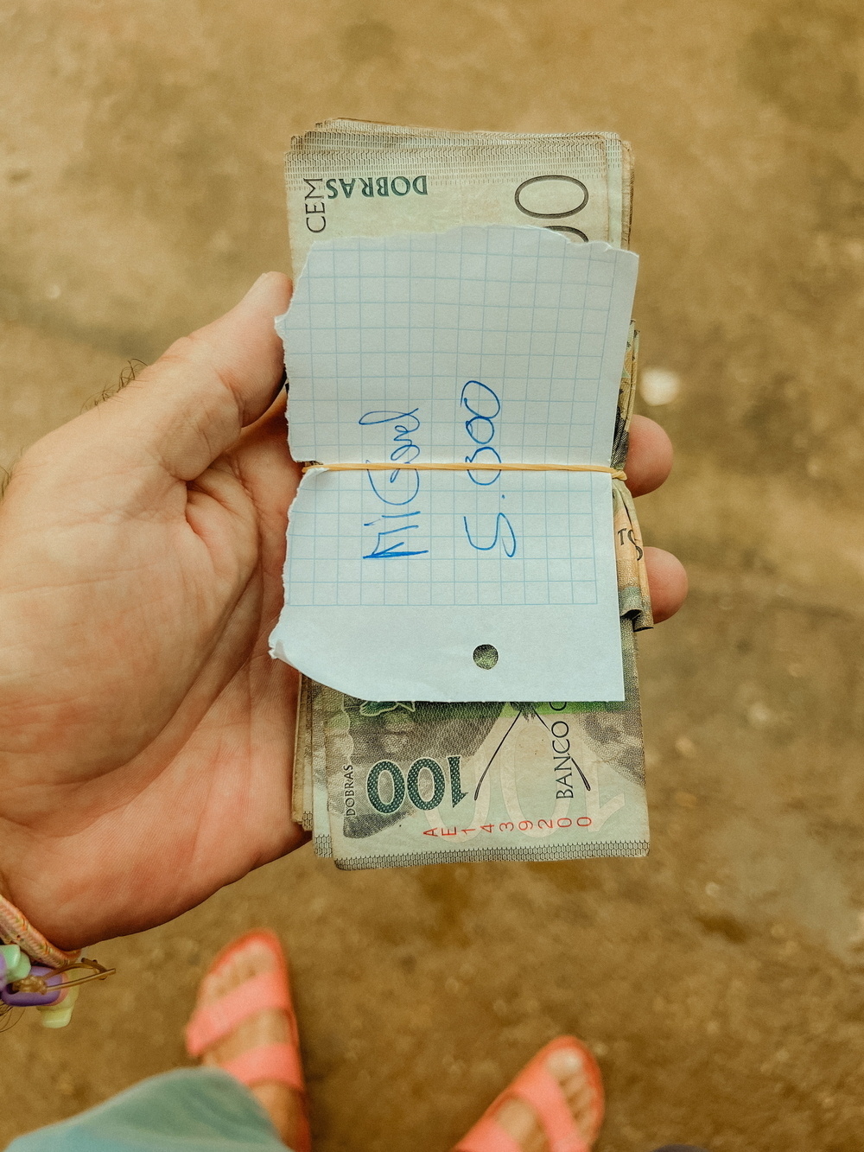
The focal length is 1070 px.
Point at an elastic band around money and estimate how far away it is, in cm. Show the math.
Position in the image: (466, 469)
Edges: (303, 467), (625, 474)
Span in pixels = sqrt((625 - 303)**2 + (474 - 467)**2) = 322 px
Actual span ~ 6.3 cm
Depth = focal length * actual span / span in pixels = 1070 * 6.3 / 322 = 20.9 cm
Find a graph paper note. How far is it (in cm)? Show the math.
Position in the image: (454, 402)
Edges: (447, 699), (465, 229)
Span in pixels = sqrt((465 - 447)**2 + (699 - 229)**2) = 470 px
Actual span ~ 9.0 cm
Depth = focal length * actual span / span in pixels = 1070 * 9.0 / 470 = 20.5 cm
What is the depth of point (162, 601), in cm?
20.4
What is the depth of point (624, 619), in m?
0.22
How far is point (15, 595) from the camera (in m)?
0.20
